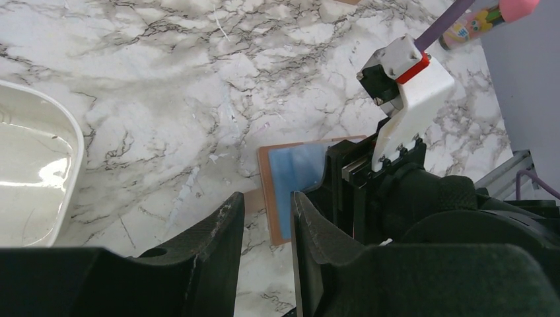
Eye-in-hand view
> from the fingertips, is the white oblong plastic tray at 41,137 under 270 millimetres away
yep
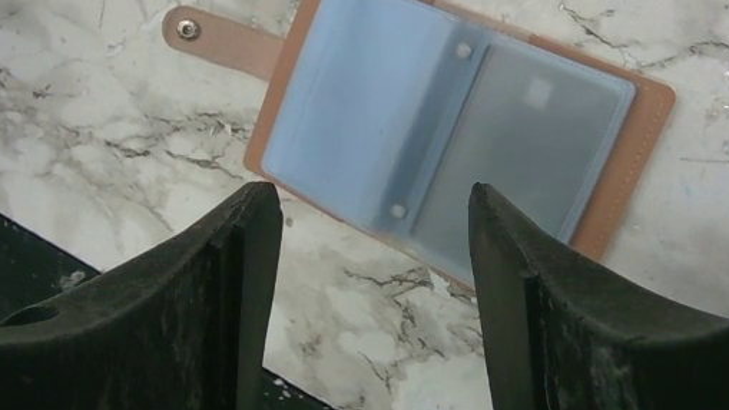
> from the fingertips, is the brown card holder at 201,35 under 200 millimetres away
yep
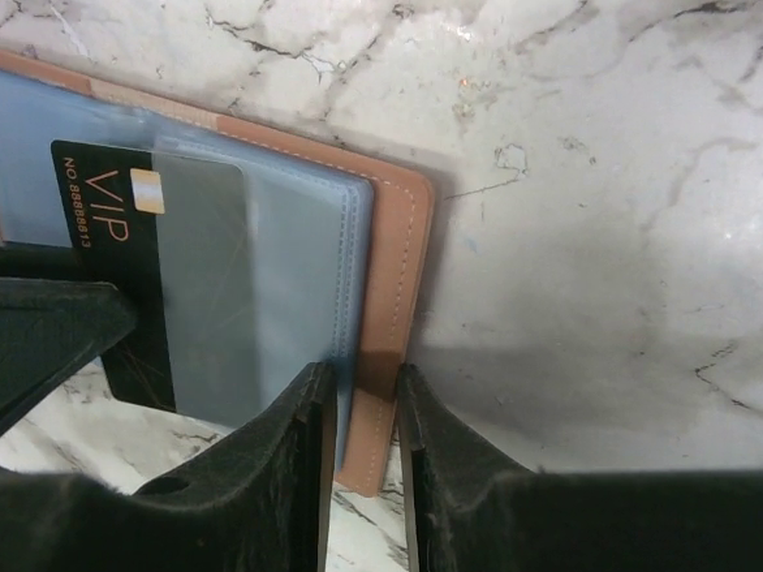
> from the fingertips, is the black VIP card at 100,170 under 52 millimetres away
nope
